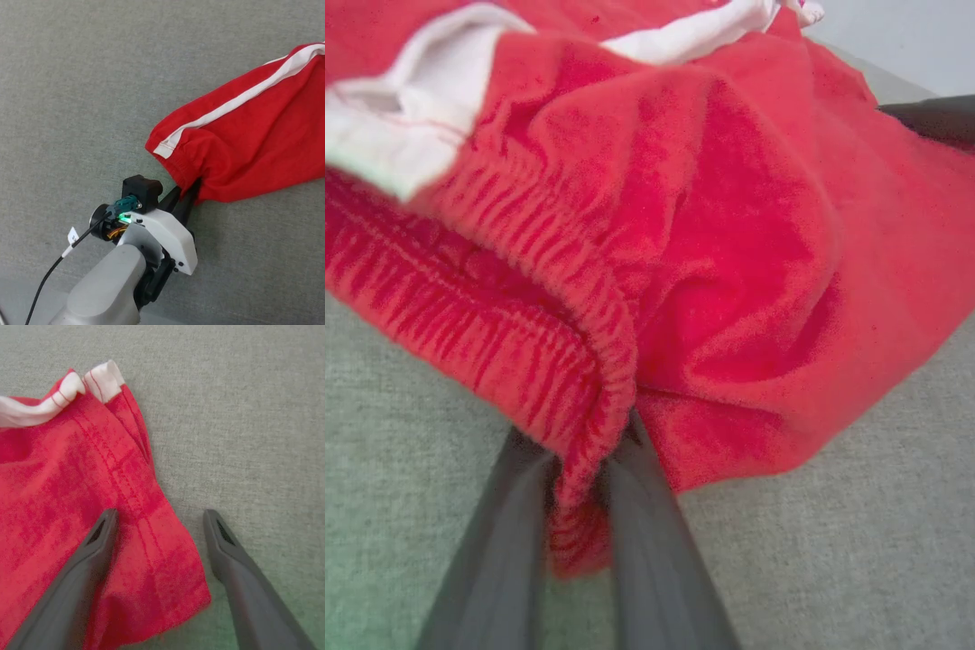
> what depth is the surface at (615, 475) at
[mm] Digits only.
70
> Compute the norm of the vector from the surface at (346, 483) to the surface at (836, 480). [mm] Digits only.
114
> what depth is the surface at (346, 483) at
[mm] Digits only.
73
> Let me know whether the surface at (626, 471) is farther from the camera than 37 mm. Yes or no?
yes
